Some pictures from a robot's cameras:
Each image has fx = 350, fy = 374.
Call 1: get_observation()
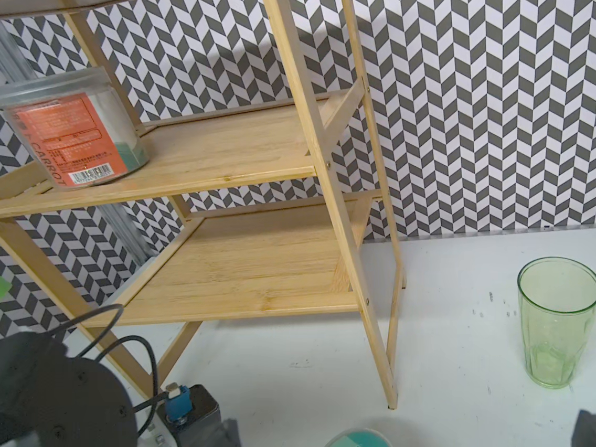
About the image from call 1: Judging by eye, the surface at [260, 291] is 39.8 cm from the camera.
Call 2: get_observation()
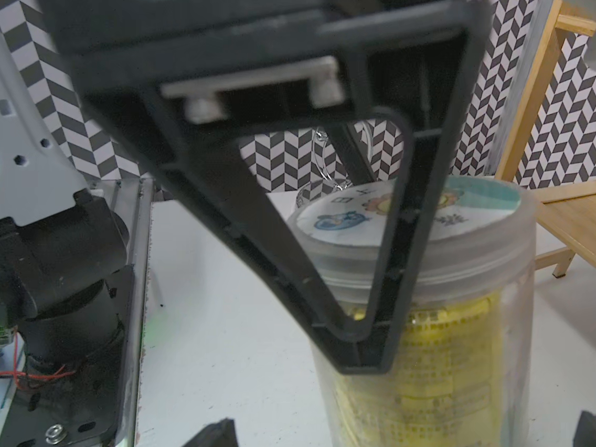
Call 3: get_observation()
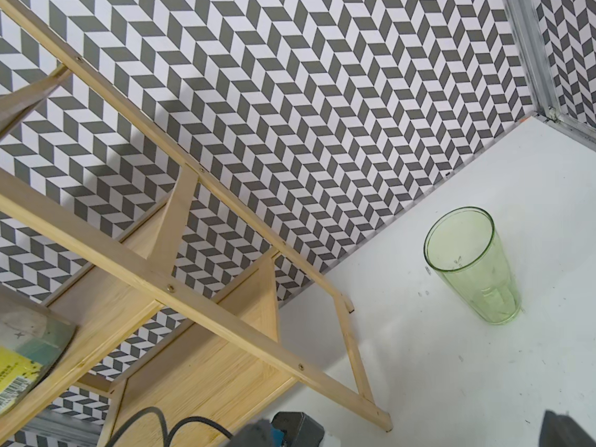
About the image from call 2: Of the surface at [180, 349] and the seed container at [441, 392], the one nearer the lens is the seed container at [441, 392].
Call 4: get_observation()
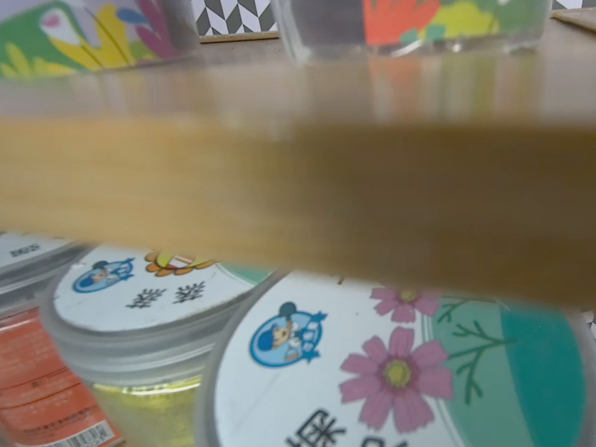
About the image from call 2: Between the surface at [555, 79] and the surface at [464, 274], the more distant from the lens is the surface at [555, 79].
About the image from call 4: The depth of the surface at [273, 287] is 9.2 cm.
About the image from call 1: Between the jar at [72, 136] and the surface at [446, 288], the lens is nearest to the jar at [72, 136].
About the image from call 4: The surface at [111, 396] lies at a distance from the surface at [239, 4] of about 47.6 cm.
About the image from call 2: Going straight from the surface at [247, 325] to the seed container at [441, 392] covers 32.8 cm.
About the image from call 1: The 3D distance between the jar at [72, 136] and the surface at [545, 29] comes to 59.4 cm.
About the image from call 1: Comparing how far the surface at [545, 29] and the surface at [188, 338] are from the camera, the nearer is the surface at [545, 29].
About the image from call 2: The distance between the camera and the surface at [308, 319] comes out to 8.6 cm.
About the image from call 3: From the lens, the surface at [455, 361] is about 39.7 cm away.
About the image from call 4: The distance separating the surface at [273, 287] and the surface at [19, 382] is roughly 11.9 cm.
